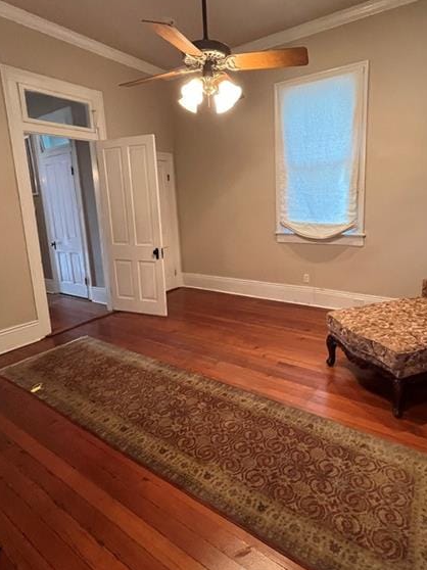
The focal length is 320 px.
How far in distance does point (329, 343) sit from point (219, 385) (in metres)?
1.00

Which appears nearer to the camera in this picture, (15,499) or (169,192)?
(15,499)

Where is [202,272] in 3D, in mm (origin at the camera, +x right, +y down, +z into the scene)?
(-155, -248, 5316)

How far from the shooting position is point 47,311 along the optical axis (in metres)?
3.82

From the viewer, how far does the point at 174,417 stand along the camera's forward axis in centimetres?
235

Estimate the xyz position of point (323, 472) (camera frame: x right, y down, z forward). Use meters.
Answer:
(0.60, 0.99, 1.81)

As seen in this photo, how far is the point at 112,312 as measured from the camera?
15.0 feet

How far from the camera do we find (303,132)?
3.72 metres

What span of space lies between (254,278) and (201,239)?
112 centimetres

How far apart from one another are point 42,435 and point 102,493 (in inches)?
28.0

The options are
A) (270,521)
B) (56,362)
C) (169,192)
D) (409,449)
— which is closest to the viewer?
(270,521)

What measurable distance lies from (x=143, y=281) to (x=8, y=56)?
9.02 ft

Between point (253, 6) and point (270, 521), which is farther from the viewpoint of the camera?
point (253, 6)

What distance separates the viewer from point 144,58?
4197mm

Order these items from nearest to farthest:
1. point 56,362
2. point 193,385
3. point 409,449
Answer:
point 409,449 < point 193,385 < point 56,362

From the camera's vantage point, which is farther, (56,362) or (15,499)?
(56,362)

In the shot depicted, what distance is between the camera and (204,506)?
1.71 metres

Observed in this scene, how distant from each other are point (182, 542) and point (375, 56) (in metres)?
4.31

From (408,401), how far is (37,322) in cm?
366

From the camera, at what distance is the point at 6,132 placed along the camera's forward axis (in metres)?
3.23

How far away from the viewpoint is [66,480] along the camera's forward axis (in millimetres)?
1922

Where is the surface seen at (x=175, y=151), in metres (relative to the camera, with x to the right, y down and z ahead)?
(-0.61, -2.19, 5.06)

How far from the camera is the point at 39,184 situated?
17.4 ft
